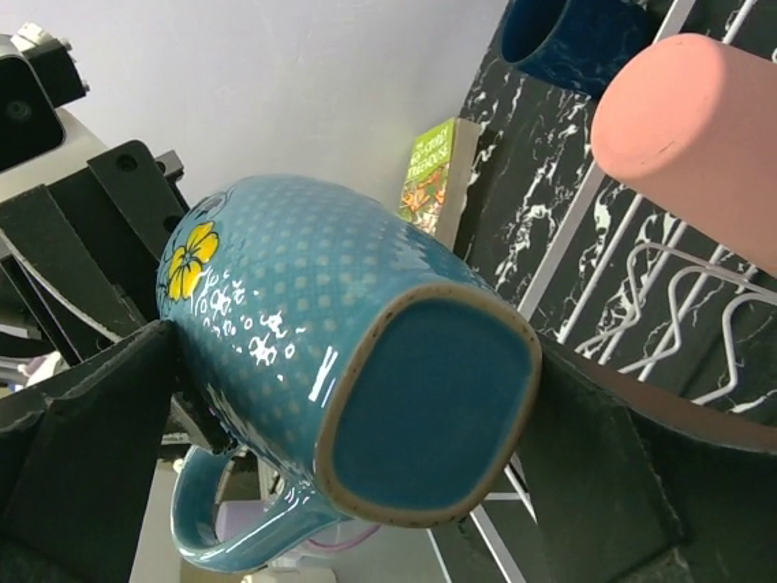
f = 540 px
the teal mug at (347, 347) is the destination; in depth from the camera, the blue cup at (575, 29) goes closer
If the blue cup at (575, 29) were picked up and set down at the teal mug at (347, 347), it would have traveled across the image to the left.
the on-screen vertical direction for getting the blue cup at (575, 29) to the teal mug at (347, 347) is down
